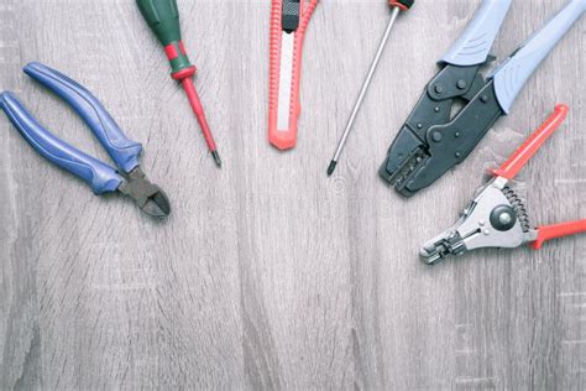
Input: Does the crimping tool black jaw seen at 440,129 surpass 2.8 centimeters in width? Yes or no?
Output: yes
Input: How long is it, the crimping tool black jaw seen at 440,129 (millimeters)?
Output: around 103 millimeters
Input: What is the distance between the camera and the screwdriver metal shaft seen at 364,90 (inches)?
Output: around 27.5 inches
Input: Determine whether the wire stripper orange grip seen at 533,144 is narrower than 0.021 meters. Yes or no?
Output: yes
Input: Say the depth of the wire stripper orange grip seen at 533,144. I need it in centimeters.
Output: around 69.6 centimeters
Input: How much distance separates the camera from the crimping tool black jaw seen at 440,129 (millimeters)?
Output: around 693 millimeters
